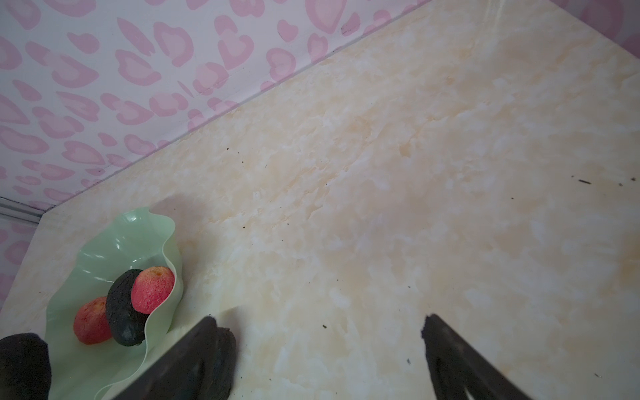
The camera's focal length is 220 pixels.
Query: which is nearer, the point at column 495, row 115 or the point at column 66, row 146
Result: point at column 495, row 115
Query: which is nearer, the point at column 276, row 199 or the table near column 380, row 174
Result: table near column 380, row 174
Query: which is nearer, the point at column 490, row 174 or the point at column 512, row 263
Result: point at column 512, row 263
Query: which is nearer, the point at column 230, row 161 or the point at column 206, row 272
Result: point at column 206, row 272
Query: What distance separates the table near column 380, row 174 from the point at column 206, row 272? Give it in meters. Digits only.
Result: 0.274
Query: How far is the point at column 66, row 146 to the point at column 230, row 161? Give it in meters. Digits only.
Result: 0.414
